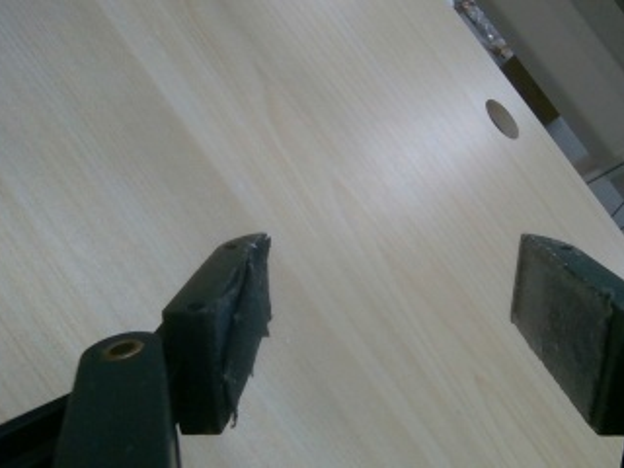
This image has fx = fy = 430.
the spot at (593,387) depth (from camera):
6.9 cm.
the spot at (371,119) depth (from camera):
30.7 cm.
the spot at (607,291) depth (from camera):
6.8 cm.
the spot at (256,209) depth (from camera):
22.2 cm.
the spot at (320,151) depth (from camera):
26.5 cm.
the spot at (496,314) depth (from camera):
28.7 cm.
